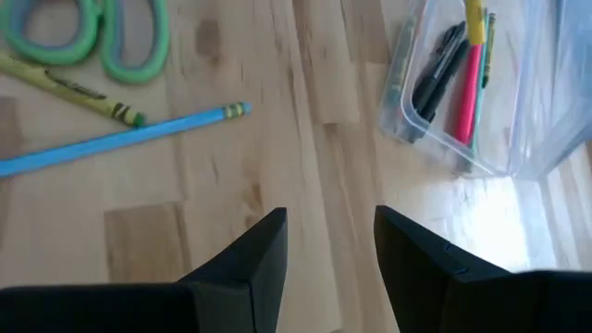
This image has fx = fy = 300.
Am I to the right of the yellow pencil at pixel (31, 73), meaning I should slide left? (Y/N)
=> Y
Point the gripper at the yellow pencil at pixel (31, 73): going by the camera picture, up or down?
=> up
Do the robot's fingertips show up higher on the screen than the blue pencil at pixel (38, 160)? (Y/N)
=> N
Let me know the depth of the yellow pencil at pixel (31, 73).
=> 14.8 cm
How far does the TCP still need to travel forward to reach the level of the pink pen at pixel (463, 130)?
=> 17.4 cm
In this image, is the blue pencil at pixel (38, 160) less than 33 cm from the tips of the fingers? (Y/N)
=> Y
